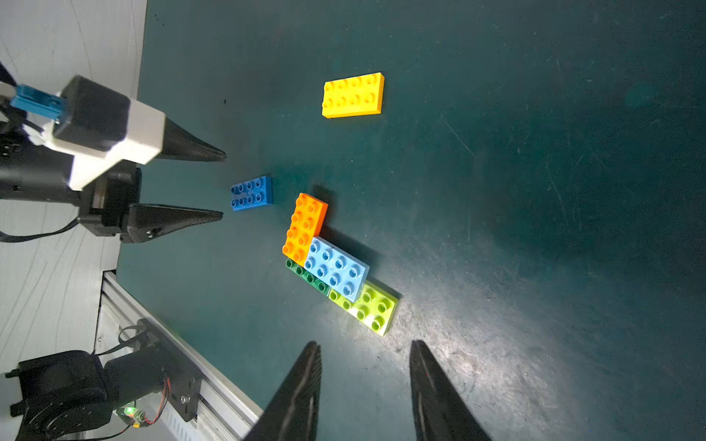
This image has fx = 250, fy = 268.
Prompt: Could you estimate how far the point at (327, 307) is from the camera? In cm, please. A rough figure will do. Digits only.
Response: 26

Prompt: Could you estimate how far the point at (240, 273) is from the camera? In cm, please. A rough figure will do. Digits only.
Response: 33

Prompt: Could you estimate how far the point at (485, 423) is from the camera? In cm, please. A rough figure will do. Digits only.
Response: 18

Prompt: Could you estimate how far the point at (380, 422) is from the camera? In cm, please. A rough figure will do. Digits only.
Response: 22

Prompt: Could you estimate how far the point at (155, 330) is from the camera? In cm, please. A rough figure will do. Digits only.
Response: 44

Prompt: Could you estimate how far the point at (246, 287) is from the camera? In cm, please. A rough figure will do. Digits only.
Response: 32

